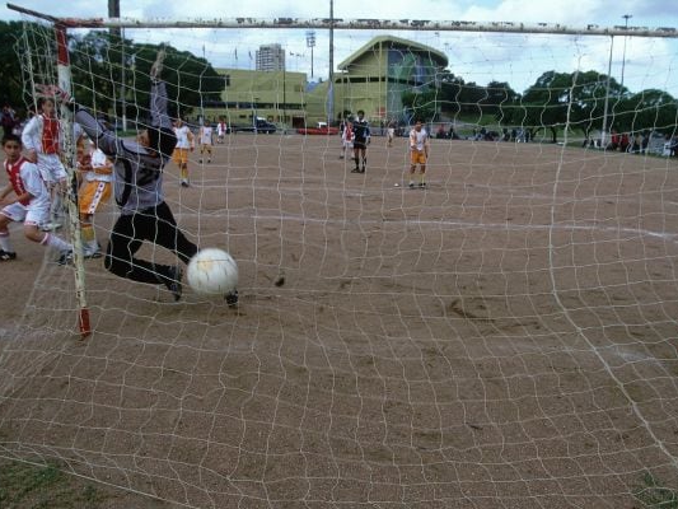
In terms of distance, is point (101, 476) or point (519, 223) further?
point (519, 223)

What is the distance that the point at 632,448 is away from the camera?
3205mm

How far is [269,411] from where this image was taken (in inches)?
137

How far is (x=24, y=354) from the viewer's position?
4.07m

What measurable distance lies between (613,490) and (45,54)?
489 cm

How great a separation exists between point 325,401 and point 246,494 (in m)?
0.94

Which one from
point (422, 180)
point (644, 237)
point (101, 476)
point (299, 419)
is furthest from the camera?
point (422, 180)

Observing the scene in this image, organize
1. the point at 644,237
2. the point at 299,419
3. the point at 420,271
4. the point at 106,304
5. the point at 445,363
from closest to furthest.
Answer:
the point at 299,419, the point at 445,363, the point at 106,304, the point at 420,271, the point at 644,237

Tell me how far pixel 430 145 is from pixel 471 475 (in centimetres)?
1268

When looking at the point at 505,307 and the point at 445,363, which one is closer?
the point at 445,363

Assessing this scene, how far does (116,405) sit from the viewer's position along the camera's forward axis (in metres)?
3.52

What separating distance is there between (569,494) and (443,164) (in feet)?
53.9

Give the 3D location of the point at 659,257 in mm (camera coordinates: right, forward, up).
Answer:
(4278, 7388, -42)

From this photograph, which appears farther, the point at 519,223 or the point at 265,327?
the point at 519,223

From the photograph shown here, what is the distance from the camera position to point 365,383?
151 inches

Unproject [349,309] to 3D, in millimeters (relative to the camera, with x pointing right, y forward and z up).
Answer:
(95, 5176, -516)

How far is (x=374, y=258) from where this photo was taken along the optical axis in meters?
6.90

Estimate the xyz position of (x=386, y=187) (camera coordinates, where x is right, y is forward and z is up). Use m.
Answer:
(1.17, 13.81, 1.66)

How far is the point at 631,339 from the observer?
15.4 ft

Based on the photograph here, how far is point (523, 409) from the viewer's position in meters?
3.60

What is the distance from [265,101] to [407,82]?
150 cm

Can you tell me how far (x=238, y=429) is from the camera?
329cm

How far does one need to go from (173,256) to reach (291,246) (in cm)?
151
